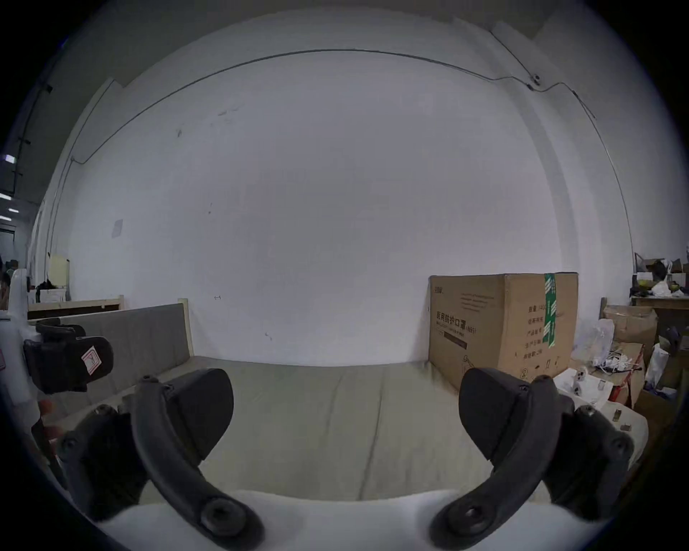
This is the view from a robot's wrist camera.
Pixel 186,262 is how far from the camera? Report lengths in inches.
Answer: Approximately 43.3 in.
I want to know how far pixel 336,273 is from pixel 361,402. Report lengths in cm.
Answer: Approximately 65.4 cm.
